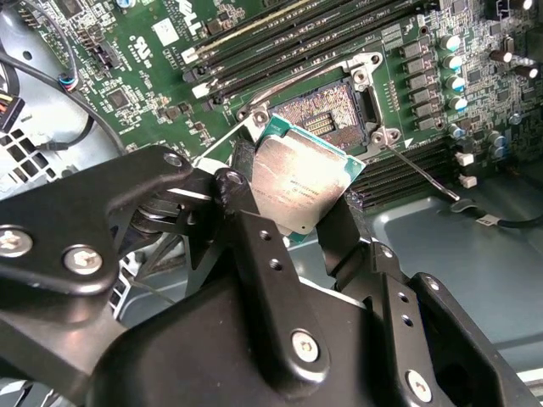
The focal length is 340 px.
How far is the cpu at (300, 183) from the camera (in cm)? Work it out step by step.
Real span ≈ 4.1 cm
Opposite edges: (254, 157), (335, 203)
Span in the image = √((335 − 254)² + (203 − 157)²) = 93 px
Distance = focal length × real span ÷ span in the image = 340 × 4.1 ÷ 93 = 15.0 cm
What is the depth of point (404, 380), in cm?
6.7
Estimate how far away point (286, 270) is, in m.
0.081
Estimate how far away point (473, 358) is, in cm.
8.8
